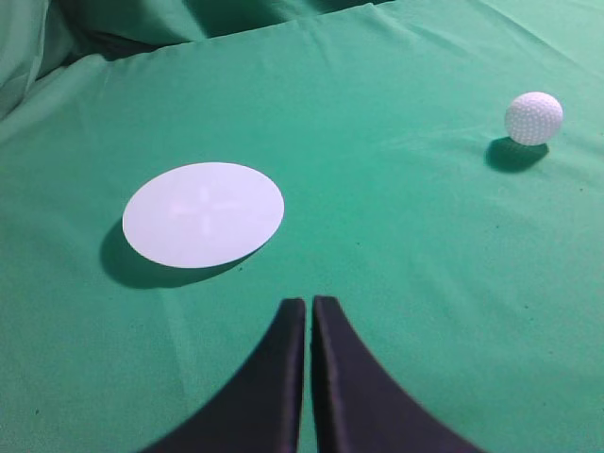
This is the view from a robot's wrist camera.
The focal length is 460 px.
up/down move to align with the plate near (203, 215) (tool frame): 5.5 centimetres down
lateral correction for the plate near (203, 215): left
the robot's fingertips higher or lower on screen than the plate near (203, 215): lower
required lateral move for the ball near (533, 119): right
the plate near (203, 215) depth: 34.8 centimetres
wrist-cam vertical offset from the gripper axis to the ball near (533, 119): 1.2 centimetres up
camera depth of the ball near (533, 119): 34.4 centimetres
